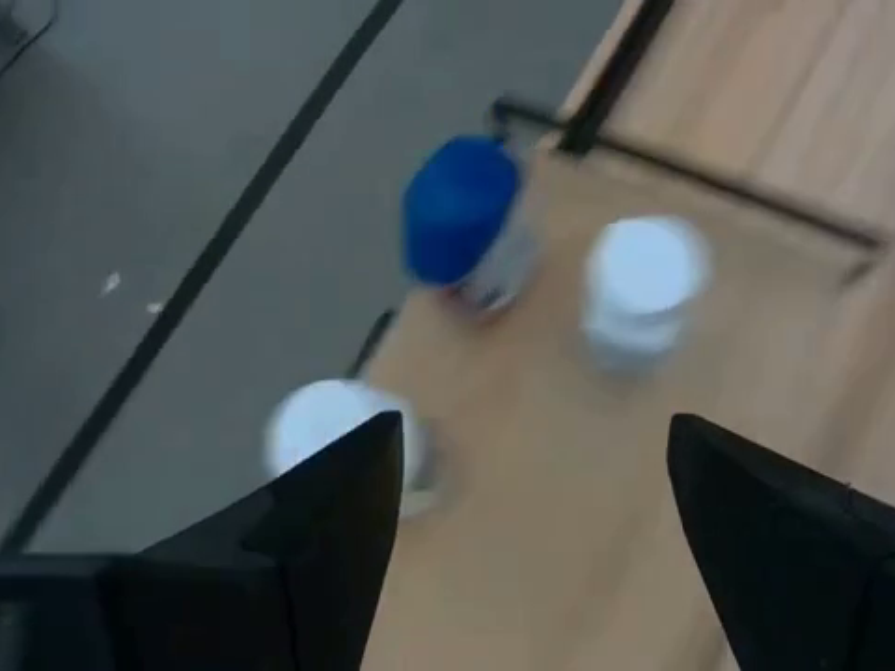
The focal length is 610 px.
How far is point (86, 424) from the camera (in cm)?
146.1
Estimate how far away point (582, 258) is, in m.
0.31
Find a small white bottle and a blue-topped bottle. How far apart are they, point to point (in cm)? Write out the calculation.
Small white bottle: at (647, 271), depth ≈ 21.8 cm
Blue-topped bottle: at (465, 235), depth ≈ 23.5 cm
Difference in the image plane ≈ 6.9 cm
Depth difference = 23.5 − 21.8 = 1.7 cm
Total distance = √(difference in the image plane² + depth difference²) = √(6.9² + 1.7²) = 7.1 cm
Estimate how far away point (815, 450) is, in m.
0.40
